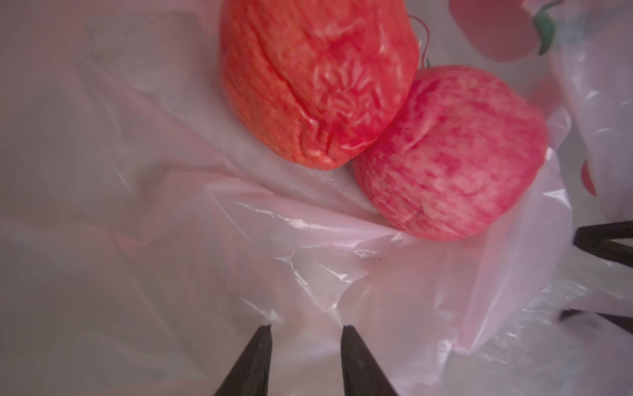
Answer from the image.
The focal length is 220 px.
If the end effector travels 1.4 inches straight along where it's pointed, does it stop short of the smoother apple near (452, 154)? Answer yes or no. No
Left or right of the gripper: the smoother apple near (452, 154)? Right
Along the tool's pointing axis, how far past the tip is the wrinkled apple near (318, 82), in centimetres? About 1.0 centimetres
